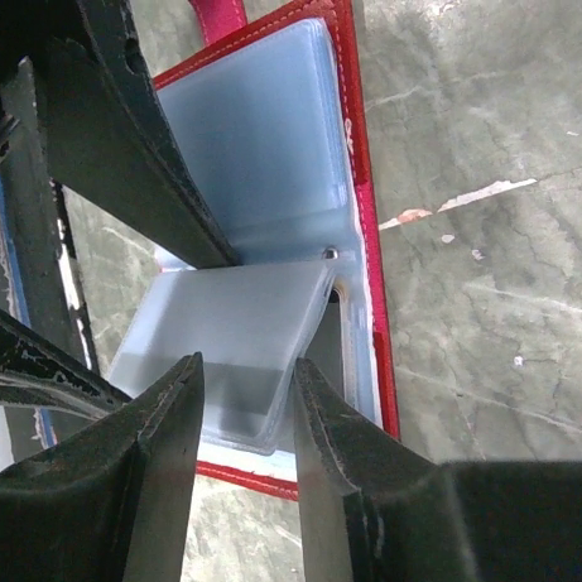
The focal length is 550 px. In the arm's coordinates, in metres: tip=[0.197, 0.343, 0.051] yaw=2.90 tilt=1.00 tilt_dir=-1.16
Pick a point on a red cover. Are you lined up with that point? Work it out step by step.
Red cover: at (340, 24)
Where the gripper would land, going straight down: (263, 364)
Error right in the picture ≈ 0.004 m
Error up in the picture ≈ 0.097 m
Picture right, in the arm's axes = (cos(yaw), sin(yaw)) = (cos(2.90), sin(2.90)) = (-0.971, 0.239)
Picture up, in the arm's axes = (-sin(yaw), cos(yaw)) = (-0.239, -0.971)
Move = error right * picture right + error up * picture up = 0.004 * (-0.971, 0.239) + 0.097 * (-0.239, -0.971) = (-0.027, -0.093) m
New position = tip + move = (0.197, 0.343) + (-0.027, -0.093) = (0.170, 0.250) m
Length of the move = sqrt((-0.027)^2 + (-0.093)^2) = 0.097 m
Lined up (within 0.02 m)? 0.097 >= 0.02, so no
